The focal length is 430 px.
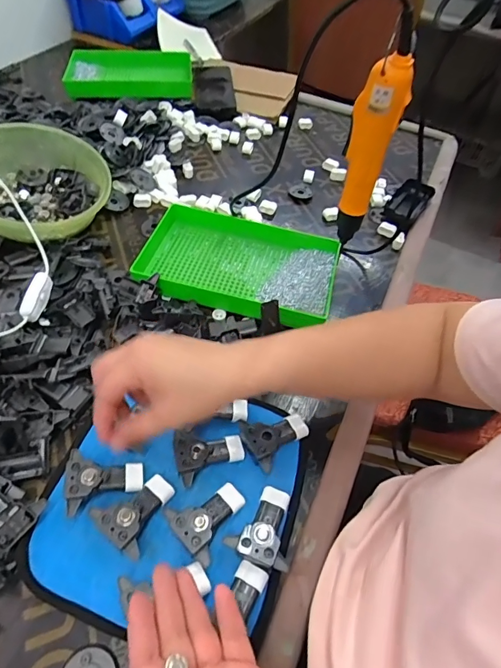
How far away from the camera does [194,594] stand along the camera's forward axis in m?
0.294

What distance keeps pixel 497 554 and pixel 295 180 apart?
632 millimetres

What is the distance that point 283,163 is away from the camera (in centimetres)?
75.5

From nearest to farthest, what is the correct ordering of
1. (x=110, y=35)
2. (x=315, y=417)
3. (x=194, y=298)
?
(x=315, y=417)
(x=194, y=298)
(x=110, y=35)

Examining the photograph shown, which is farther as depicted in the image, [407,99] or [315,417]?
[315,417]

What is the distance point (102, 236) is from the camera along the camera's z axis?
603 millimetres

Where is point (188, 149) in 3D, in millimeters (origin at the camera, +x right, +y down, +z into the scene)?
(-112, -333, 773)

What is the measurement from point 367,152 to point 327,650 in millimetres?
423

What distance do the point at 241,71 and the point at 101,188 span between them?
0.495 metres

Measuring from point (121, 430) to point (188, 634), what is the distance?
0.141 m

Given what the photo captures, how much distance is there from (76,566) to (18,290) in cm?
32.3

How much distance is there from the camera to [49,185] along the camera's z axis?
24.43 inches

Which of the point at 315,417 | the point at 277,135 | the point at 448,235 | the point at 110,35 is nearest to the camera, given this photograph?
the point at 315,417

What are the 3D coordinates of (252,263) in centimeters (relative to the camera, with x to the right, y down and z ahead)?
(0.3, -9.5, 57.6)

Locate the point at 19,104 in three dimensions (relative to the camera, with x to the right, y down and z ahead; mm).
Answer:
(-431, -428, 797)

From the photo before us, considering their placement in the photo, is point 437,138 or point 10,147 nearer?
point 10,147

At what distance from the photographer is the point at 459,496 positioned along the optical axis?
0.266m

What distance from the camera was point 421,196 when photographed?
70.5cm

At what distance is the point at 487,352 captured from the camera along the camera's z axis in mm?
307

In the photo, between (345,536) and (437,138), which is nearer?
(345,536)

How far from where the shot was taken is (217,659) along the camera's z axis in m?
0.268

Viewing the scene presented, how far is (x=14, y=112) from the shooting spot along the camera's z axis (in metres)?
0.768

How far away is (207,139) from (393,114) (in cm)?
47.7
